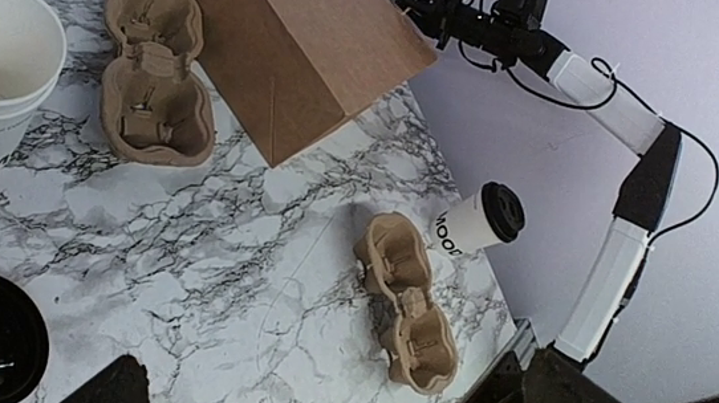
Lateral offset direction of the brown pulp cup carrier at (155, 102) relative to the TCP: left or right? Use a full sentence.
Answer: The brown pulp cup carrier at (155, 102) lies to the gripper's left.
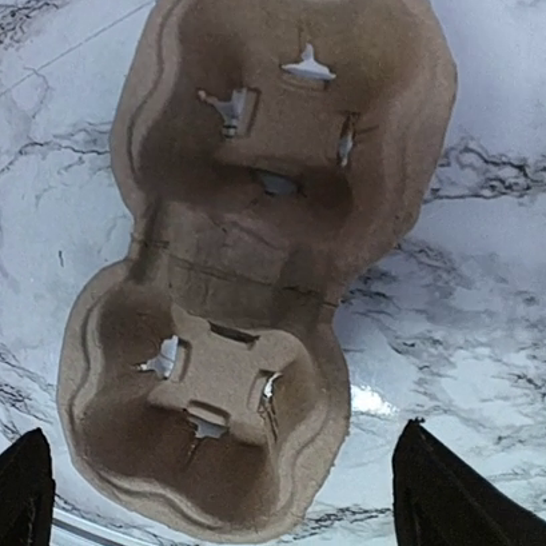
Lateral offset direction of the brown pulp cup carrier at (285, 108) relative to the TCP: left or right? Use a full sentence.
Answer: The brown pulp cup carrier at (285, 108) lies to the gripper's right.
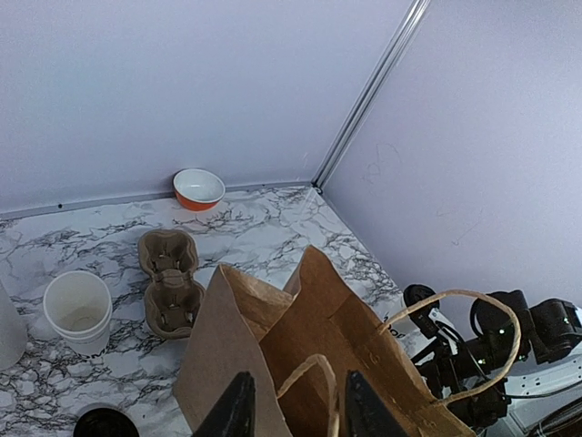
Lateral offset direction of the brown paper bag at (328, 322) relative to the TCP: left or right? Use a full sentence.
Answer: The brown paper bag at (328, 322) lies to the gripper's right.
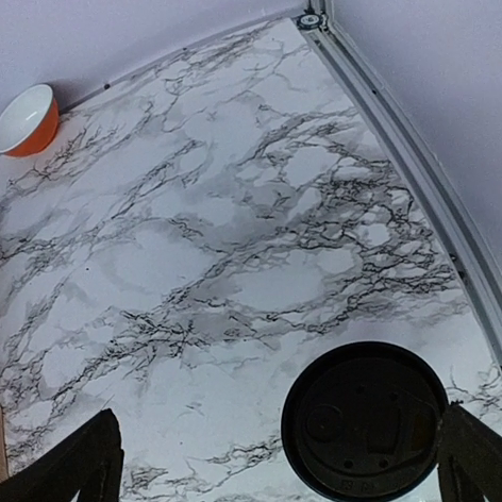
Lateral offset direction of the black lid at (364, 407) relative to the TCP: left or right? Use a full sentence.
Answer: The black lid at (364, 407) lies to the gripper's right.
